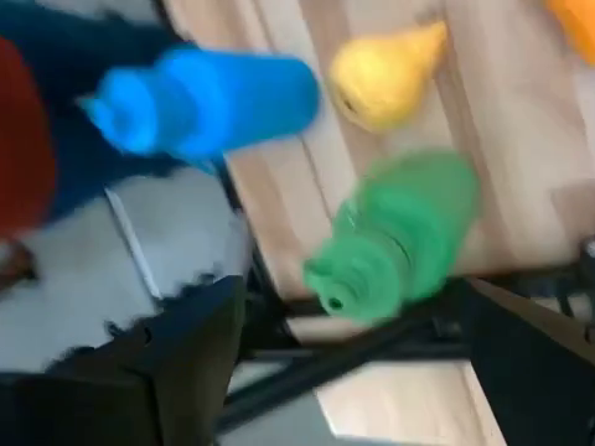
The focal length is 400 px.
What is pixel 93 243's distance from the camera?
6.493 feet

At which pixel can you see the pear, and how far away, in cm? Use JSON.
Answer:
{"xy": [387, 77], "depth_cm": 26.8}

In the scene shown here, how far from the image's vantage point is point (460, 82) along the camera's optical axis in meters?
0.304

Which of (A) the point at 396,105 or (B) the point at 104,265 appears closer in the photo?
(A) the point at 396,105

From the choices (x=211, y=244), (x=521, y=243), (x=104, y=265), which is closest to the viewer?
(x=521, y=243)

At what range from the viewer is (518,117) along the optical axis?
0.290 meters

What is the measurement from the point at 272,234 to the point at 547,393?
0.385 m

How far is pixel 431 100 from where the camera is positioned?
31.9 cm

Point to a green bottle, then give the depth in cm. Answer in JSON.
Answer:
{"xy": [399, 242], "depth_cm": 18.9}

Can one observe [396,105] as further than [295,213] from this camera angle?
No

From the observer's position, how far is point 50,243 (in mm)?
2154

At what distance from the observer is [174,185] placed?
1609 millimetres

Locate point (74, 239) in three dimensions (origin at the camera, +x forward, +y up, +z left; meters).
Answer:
(2.047, -0.084, 1.109)

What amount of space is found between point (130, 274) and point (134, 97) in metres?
1.848

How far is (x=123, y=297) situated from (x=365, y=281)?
2.034 metres

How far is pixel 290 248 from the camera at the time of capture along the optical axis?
1.443 ft

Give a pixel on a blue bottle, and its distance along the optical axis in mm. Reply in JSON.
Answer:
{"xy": [207, 99], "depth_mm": 253}

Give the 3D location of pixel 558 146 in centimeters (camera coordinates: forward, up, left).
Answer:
(28.3, 5.5, -18.9)

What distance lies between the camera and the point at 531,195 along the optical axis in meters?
0.301
